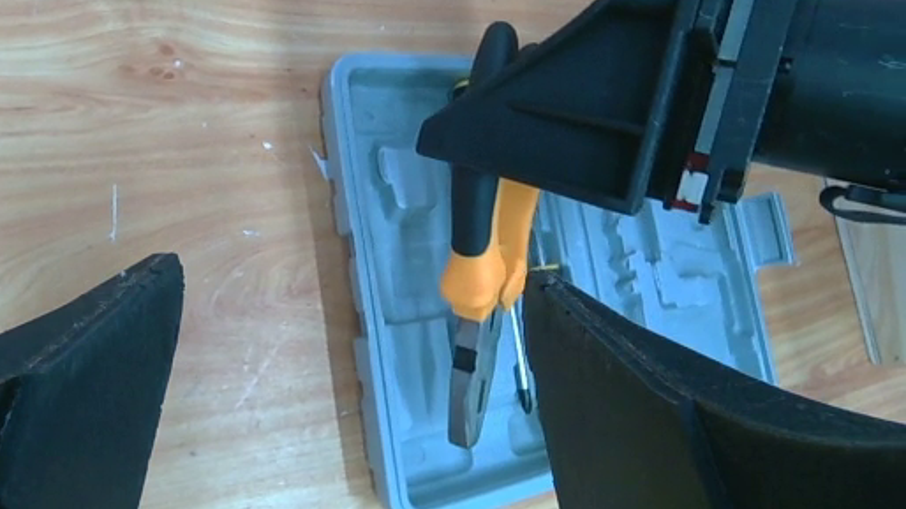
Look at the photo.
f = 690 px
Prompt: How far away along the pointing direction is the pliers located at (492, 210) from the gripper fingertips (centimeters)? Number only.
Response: 7

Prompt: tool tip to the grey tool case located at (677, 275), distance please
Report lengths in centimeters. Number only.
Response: 29

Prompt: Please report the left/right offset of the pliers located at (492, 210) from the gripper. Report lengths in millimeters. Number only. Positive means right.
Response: +48

